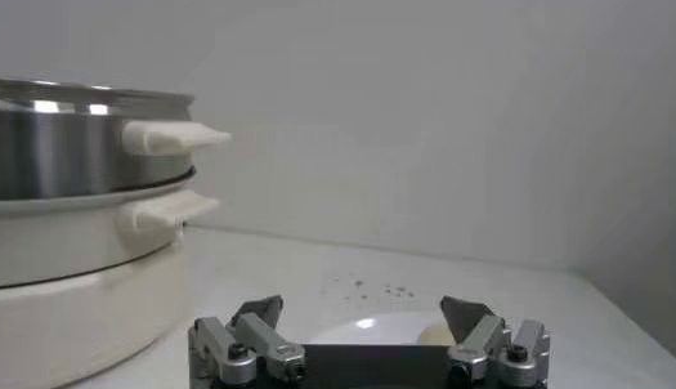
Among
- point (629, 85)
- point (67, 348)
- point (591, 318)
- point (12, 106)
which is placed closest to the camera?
point (12, 106)

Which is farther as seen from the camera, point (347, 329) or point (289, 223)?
point (289, 223)

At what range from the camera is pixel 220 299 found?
1.585ft

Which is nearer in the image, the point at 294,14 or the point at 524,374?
the point at 524,374

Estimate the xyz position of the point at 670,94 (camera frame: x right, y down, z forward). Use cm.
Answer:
(47.5, -14.2, 59.4)

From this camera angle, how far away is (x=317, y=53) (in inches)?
25.97

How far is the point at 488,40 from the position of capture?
61.5cm

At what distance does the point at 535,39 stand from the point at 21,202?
2.077ft

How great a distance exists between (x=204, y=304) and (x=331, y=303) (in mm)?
144

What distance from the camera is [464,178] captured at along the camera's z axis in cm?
65.9

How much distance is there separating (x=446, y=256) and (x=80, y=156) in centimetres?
55.0

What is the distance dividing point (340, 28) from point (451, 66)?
0.176 metres

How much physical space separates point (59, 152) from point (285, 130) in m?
0.431

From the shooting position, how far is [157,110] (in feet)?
1.080

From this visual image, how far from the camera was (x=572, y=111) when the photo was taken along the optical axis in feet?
2.024

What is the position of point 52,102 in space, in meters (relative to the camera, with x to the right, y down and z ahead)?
(-0.181, -0.058, 0.269)

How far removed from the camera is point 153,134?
29.8 cm

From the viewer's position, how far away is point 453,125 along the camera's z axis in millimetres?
646

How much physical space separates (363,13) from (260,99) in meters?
0.208

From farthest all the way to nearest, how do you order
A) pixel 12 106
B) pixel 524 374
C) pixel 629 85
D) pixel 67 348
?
pixel 629 85 > pixel 67 348 > pixel 12 106 > pixel 524 374

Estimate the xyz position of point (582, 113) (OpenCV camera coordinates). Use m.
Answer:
(0.361, -0.118, 0.616)

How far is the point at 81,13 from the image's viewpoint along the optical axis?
714 mm

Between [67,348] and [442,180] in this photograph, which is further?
[442,180]
